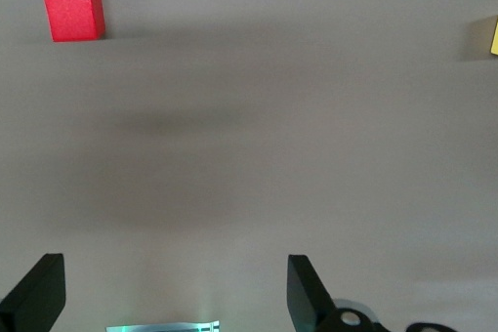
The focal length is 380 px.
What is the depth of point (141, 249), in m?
0.581
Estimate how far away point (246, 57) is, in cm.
47.5
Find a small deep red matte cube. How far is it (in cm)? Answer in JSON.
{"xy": [73, 11], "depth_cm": 39.4}
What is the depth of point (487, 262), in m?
0.644
